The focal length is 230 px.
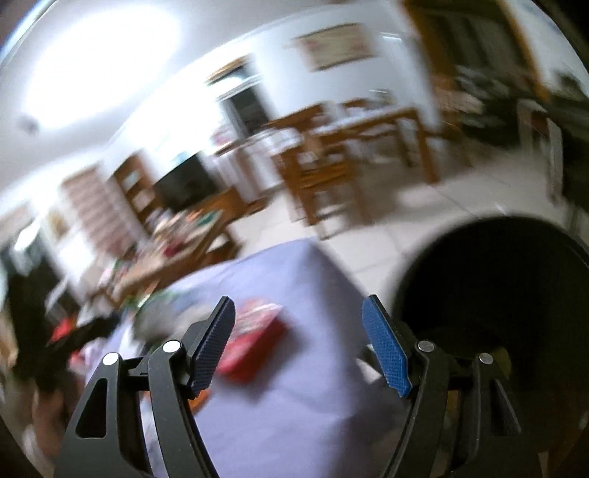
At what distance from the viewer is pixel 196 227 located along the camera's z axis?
2123 mm

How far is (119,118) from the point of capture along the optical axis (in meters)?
2.672

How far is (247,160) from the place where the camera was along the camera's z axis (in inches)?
127.12

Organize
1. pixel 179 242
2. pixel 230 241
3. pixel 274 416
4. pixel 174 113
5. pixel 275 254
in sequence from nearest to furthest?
pixel 274 416 → pixel 275 254 → pixel 179 242 → pixel 230 241 → pixel 174 113

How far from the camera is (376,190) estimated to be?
218.5 cm

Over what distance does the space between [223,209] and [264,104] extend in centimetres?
176.7

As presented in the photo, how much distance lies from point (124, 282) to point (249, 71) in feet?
11.234

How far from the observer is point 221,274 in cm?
40.0

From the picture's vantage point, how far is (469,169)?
1701 mm

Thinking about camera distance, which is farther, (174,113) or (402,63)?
(174,113)

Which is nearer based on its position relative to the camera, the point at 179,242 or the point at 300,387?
the point at 300,387

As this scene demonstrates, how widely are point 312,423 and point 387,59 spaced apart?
155.56 inches

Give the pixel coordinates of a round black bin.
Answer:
(508, 294)

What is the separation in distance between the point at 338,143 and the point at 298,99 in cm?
206.9

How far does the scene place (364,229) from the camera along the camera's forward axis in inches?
66.75

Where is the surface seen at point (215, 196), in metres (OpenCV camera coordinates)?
(-1.221, -0.736, 3.272)

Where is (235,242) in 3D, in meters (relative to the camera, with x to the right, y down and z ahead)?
(-0.654, -0.029, 2.387)

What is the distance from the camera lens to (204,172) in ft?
10.485
